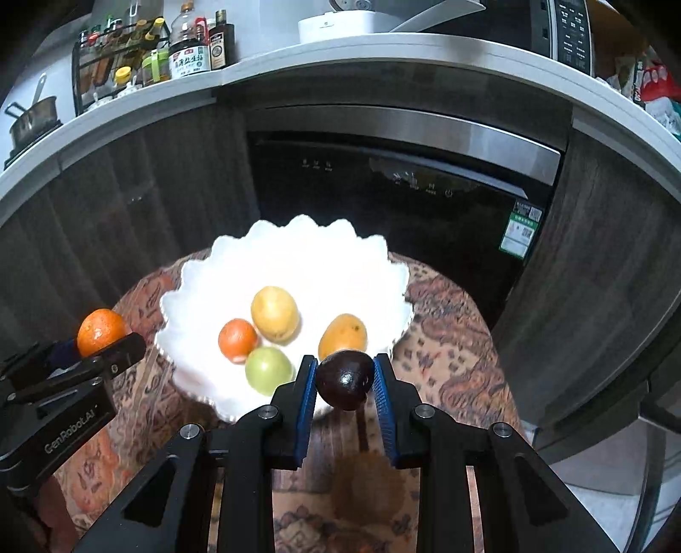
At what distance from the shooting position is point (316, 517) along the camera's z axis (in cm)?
16.3

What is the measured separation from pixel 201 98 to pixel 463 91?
1.658ft

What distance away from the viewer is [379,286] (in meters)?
0.30

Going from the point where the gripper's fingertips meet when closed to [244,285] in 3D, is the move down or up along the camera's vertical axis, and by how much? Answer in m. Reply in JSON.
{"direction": "up", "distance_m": 0.047}

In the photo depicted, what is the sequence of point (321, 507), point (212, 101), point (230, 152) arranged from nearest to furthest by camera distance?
point (321, 507) < point (212, 101) < point (230, 152)

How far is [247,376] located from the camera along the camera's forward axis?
0.754 ft

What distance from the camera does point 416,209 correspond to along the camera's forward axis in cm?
39.9

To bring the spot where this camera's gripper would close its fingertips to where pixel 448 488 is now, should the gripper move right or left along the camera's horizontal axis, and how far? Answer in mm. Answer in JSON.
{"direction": "right", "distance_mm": 23}

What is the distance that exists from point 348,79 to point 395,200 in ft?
0.72

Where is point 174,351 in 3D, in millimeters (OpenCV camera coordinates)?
(-177, 61, 228)

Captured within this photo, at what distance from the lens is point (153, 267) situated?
0.47 metres

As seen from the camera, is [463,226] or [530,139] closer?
[530,139]

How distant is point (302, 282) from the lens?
0.35m

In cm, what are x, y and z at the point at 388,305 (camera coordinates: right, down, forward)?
(4.8, 1.3, 27.8)

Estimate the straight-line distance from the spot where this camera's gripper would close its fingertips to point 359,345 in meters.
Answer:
0.12

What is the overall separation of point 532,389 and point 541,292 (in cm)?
28.4

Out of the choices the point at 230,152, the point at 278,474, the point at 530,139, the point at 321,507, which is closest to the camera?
the point at 321,507

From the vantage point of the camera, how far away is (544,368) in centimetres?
41.5

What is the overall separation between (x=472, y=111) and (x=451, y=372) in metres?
0.33

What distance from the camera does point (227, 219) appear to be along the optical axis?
60.6 cm

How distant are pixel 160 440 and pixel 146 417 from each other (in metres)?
0.04

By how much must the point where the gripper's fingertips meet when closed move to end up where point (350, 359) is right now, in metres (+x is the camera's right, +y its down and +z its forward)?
(0.002, -0.008, -0.019)

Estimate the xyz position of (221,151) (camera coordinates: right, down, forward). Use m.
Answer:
(-0.285, -0.332, 0.501)

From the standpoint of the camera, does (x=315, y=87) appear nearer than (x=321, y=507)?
No

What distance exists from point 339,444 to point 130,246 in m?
0.53

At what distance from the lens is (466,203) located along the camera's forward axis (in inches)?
13.46

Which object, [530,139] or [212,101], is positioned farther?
[212,101]
